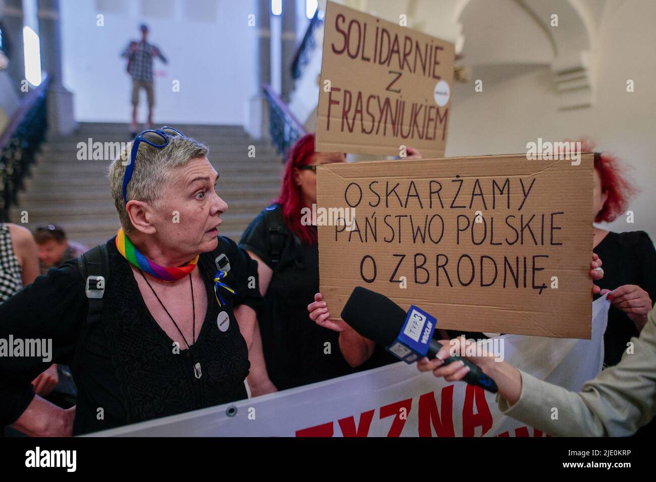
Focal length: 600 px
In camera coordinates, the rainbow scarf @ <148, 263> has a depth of 36.0 in.
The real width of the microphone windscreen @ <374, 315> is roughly 2.4 in.
